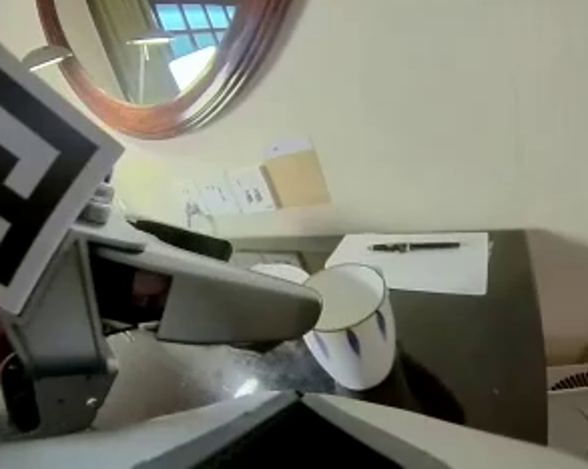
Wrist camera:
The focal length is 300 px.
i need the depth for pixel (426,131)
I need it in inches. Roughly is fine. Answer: 14 in
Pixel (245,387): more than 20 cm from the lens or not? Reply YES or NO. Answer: YES
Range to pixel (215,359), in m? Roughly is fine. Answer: 0.34 m
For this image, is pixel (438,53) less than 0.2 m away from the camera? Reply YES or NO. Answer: NO
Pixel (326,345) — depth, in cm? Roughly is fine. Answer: 21 cm
